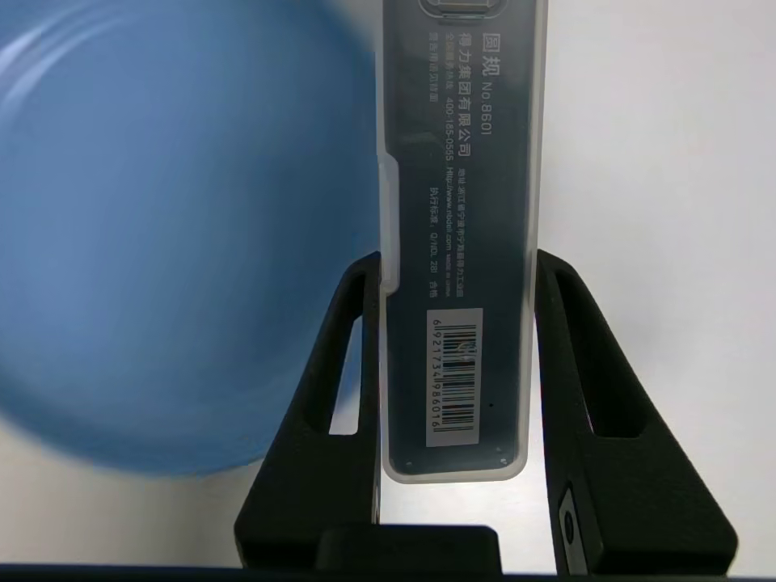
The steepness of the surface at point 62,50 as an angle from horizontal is 22 deg.
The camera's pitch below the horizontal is 86 deg.
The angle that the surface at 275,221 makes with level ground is 2 deg.
